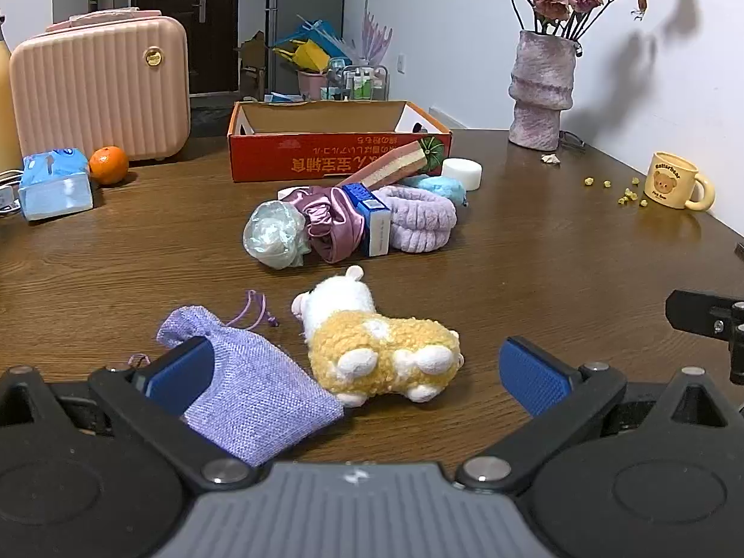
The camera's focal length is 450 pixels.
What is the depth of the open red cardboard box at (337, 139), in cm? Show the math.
Real span ≈ 32.4 cm
Opposite edges: (228, 143), (452, 136)
Span in the image = √((452 - 228)² + (143 - 136)²) = 224 px
Depth = focal length · real span / span in the image = 450 · 32.4 / 224 = 65.1 cm
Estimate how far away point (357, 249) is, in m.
0.476
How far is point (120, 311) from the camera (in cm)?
35.9
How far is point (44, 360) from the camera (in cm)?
29.2
